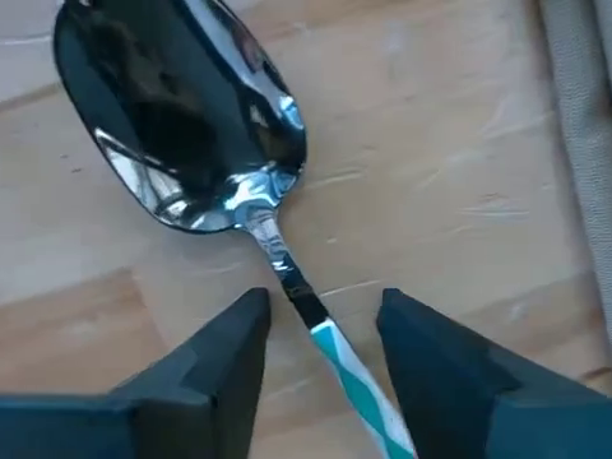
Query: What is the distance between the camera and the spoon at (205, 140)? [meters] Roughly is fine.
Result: Maybe 0.08 m.
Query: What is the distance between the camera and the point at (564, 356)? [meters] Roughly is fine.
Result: Maybe 0.12 m.
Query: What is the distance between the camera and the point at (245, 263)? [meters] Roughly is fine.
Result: Maybe 0.10 m.
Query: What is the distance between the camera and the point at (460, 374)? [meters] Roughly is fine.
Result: Maybe 0.07 m.
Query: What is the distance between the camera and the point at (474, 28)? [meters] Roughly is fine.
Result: Maybe 0.09 m.
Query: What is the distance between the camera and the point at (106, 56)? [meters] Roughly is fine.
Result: Maybe 0.08 m.
